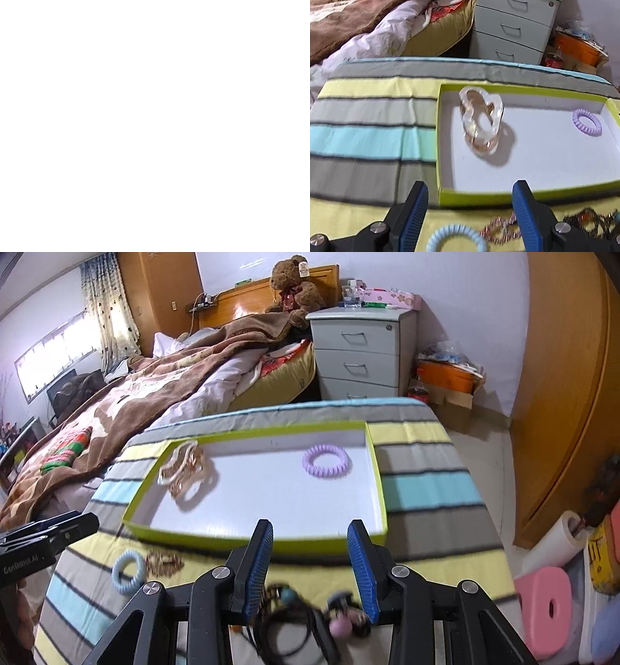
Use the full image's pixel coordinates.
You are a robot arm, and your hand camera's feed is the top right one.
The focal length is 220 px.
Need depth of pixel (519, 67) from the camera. 0.38 m
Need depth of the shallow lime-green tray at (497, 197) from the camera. 0.18 m
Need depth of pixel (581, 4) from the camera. 1.06 m
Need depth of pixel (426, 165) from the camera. 0.22 m
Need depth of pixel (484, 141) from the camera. 0.23 m
